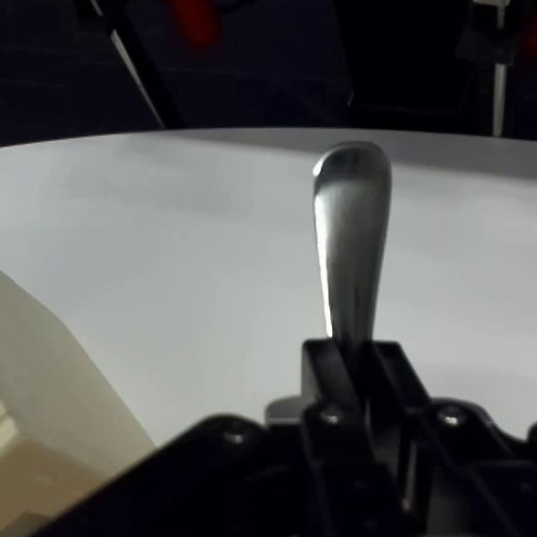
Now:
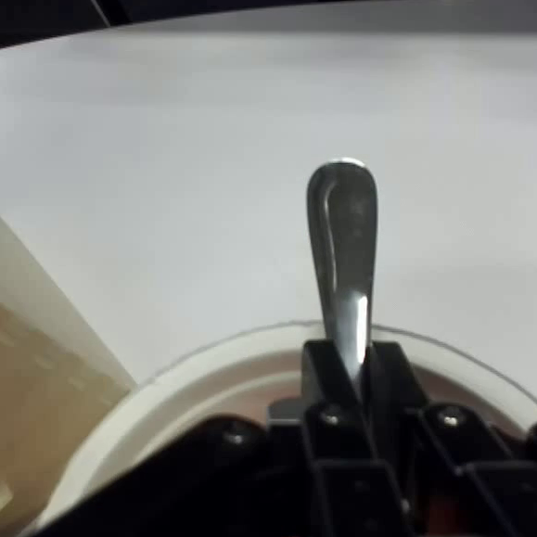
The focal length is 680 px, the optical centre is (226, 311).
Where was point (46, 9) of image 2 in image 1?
[53, 29]
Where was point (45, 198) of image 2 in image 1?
[104, 303]
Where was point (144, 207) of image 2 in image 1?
[203, 323]
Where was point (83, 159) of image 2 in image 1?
[140, 266]
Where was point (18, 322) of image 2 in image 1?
hidden
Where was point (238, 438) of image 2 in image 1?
on the gripper
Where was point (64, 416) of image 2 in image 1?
out of view
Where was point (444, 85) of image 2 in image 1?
[494, 229]
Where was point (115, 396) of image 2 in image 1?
hidden
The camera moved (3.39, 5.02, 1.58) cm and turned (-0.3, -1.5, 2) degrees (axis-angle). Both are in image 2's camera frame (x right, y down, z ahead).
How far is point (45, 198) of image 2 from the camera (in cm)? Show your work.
Match in image 1: (104, 303)
Lens distortion: small
Without the rotation = (104, 303) rotated by (0.3, 1.5, -2) degrees = (122, 303)
Shift in y = 303 - 198 = 105 px
Pixels from centre = 303 - 311 = -8 px
Depth = (focal length * move down - pixels from centre * move ahead) / shift = (680 * 5.02 - (-8) * 1.58) / 105 = (3413.6 - (-12.64)) / 105 = 3426.24 / 105 = 32.6 cm
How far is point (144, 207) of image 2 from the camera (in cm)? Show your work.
Match in image 1: (203, 323)
Lens distortion: small
Without the rotation = (203, 323) rotated by (0.3, 1.5, -2) degrees = (221, 320)
Shift in y = 320 - 207 = 113 px
Pixels from centre = 320 - 311 = 9 px
Depth = (focal length * move down - pixels from centre * move ahead) / shift = (680 * 5.02 - 9 * 1.58) / 113 = (3413.6 - 14.22) / 113 = 3399.38 / 113 = 30.1 cm
